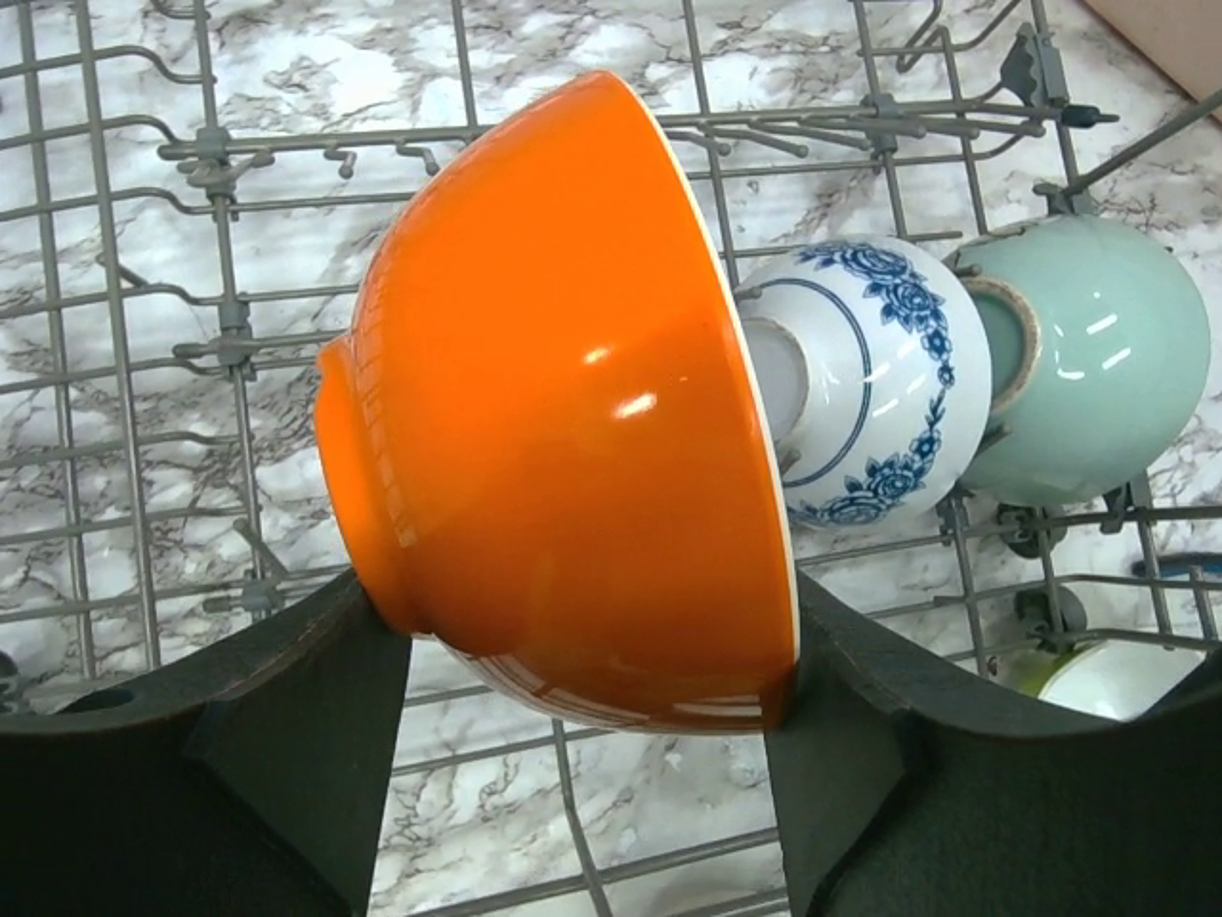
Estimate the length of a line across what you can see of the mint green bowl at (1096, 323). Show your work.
Physical size ≈ 10.6 cm
Edge pixels: (1073, 217), (1092, 497)
Size in the image = √((1092 − 1073)² + (497 − 217)²) = 281 px
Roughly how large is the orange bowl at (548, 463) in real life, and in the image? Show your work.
Physical size ≈ 8.7 cm
Edge pixels: (461, 154), (625, 728)
Size in the image = √((625 − 461)² + (728 − 154)²) = 597 px
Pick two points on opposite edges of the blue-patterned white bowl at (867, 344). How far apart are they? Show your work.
Physical size ≈ 10.3 cm
Edge pixels: (842, 239), (909, 516)
Size in the image = √((909 − 842)² + (516 − 239)²) = 285 px
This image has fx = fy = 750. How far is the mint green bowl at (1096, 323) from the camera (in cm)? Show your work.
Depth = focal length × physical size / size in the image = 750 × 10.6 / 281 = 28.3 cm
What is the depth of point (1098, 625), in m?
0.393
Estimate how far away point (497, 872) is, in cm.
32.9
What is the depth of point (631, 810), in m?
0.342
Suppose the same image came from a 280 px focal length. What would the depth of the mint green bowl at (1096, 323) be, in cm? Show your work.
Depth = focal length × physical size / size in the image = 280 × 10.6 / 281 = 10.6 cm
